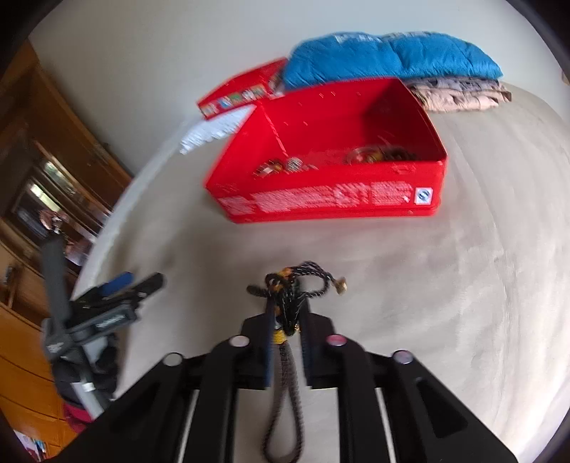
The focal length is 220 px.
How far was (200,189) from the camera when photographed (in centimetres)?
36.4

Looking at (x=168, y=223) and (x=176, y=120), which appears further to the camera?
(x=176, y=120)

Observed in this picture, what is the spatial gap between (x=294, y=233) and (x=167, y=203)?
0.993ft

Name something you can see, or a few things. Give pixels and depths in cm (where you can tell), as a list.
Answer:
- folded blue quilt (385, 57)
- black braided cord necklace (281, 282)
- open red tin (320, 199): 20.4 cm

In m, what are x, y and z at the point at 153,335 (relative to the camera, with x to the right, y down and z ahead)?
(-0.173, 0.122, 0.230)

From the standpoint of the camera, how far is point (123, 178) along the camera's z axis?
117.0cm

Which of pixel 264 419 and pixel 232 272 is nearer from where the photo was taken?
pixel 264 419

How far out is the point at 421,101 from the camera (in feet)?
0.86

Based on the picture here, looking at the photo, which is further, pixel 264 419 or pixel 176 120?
pixel 176 120

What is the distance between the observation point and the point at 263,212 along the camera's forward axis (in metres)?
0.24

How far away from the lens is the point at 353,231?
208mm

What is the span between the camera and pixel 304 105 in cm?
33.0

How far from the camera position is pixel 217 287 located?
0.23 m

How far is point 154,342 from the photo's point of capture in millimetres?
224

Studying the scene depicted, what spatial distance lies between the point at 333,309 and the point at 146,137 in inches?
52.48

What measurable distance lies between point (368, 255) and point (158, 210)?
1.320 ft

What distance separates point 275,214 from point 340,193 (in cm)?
7.9

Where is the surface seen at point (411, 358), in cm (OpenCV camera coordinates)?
(4.6, 4.2, 6.1)
